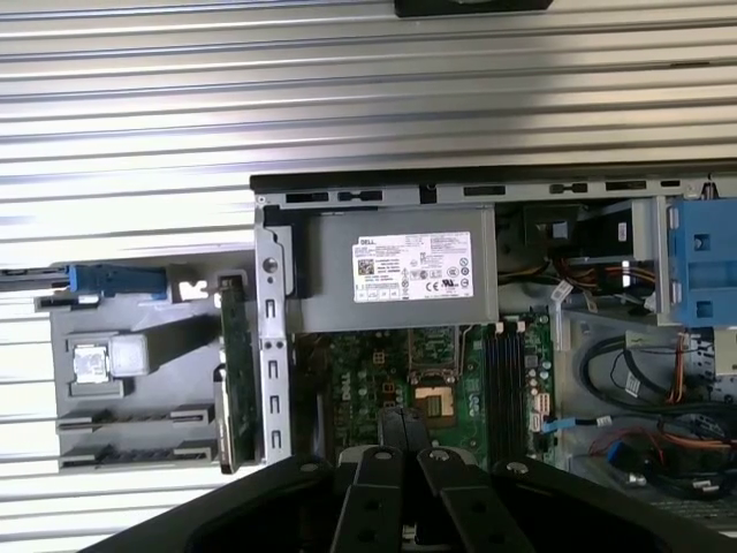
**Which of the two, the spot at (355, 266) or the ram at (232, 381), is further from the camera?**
The ram at (232, 381) is farther.

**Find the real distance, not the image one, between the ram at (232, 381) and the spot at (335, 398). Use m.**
It comes to 0.107 m.

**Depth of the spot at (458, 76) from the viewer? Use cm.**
The camera is 45.0 cm from the spot at (458, 76).

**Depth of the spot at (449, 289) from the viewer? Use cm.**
I'd say 29.8 cm.

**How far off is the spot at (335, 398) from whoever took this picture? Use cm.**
Estimated at 44.1 cm.

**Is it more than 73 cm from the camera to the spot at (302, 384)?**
No

